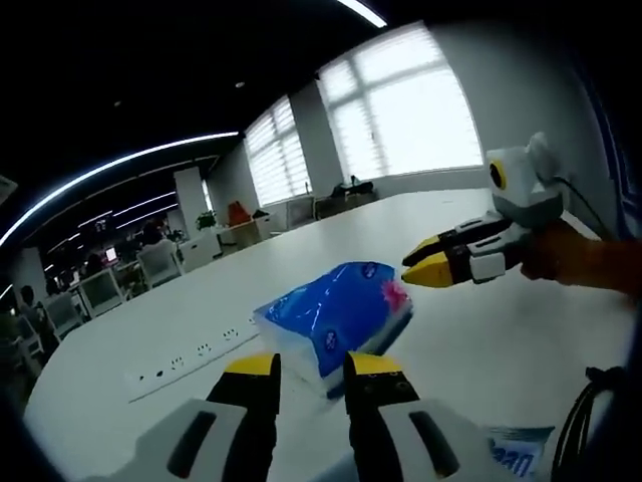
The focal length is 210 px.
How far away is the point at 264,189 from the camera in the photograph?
421.9cm

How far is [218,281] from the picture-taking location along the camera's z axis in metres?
0.517

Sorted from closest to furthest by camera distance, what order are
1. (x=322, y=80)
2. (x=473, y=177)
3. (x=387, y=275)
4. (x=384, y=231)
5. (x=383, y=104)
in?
(x=387, y=275)
(x=384, y=231)
(x=473, y=177)
(x=383, y=104)
(x=322, y=80)

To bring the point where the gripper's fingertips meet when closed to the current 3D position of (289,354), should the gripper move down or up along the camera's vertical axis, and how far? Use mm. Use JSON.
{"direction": "down", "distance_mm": 36}

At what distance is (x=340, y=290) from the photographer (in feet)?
0.589

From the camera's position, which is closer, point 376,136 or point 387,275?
point 387,275

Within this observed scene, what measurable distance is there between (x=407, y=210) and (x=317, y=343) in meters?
0.863

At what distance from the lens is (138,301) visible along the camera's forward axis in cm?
50.3

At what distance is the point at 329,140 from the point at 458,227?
2867mm

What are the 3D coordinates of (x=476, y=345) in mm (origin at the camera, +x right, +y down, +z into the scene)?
(143, 81, 138)

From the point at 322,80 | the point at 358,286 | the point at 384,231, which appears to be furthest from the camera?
the point at 322,80

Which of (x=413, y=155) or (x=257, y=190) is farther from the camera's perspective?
(x=257, y=190)

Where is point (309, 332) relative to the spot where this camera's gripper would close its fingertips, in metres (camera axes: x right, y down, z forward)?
(-0.003, 0.006, 0.023)

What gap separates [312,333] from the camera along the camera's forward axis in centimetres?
14.6

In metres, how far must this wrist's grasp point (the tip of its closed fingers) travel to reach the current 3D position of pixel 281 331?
0.052

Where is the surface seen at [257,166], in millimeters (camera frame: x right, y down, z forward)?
(-1297, -1900, 4157)

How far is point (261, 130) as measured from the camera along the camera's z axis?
366.4 centimetres

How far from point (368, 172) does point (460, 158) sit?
3.808 feet

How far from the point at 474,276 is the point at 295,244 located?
604mm

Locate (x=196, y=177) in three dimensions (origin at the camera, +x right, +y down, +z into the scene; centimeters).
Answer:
(-308.2, -196.7, 450.0)

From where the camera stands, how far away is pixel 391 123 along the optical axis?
1.945m

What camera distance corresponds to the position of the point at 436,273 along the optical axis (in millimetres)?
176

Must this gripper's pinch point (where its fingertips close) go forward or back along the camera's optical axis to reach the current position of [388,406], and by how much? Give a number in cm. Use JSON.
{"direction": "back", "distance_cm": 6.9}

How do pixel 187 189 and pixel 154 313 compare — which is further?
pixel 187 189

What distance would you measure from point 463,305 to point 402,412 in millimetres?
203

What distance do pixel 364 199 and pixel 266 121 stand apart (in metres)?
2.745

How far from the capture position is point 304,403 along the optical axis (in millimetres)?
140
